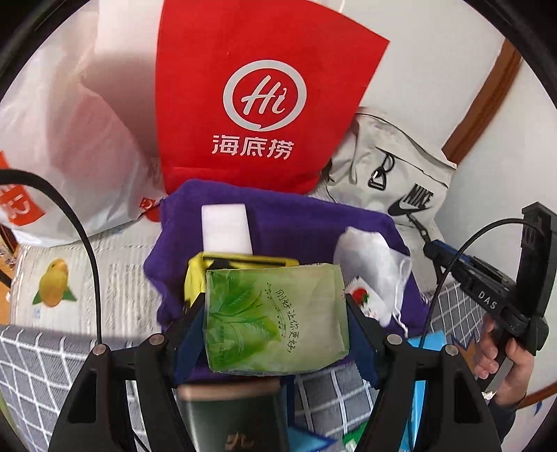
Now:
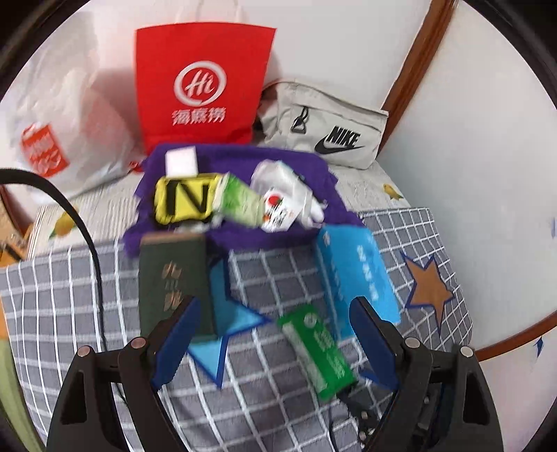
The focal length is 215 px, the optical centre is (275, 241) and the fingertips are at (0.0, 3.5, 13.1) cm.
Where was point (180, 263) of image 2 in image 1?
[251, 433]
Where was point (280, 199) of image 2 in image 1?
[365, 295]
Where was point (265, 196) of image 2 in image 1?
[348, 288]
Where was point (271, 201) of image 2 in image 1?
[355, 297]
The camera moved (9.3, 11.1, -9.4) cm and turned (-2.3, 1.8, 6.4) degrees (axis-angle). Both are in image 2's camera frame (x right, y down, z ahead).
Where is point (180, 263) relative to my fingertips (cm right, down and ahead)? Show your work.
In image 1: (251, 433)
Lens distortion: too large to triangulate
Depth by eye: about 20.7 cm
Right of the camera: about -9.8 cm
Down from the camera: about 2.3 cm
Offset = (right, down, depth) - fingertips = (-9.8, 2.3, 20.7) - (0.0, 3.5, 13.1) = (-9.8, -1.2, 7.6) cm
Would closing now pinch that exact spot? no
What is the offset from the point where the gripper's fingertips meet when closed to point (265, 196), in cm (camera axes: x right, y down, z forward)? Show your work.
In image 1: (348, 288)
Lens distortion: small
Without the rotation = (348, 288) rotated by (2.3, -1.8, -6.4) degrees = (344, 271)
Parallax in x = 344 - 265 = 79 px
Pixels from centre = 344 - 275 = 69 px
Depth = (focal length * move right - pixels from centre * move ahead) / parallax = (215 * 9.3 - 69 * (-9.4)) / 79 = (1999.5 - (-648.6)) / 79 = 2648.1 / 79 = 33.5 cm
Right of the camera: about -1.6 cm
Down from the camera: about -7.2 cm
Offset = (right, down, depth) - fingertips = (-1.6, -7.2, 33.5) - (0.0, 3.5, 13.1) = (-1.6, -10.7, 20.4) cm
Would closing now pinch that exact spot? no
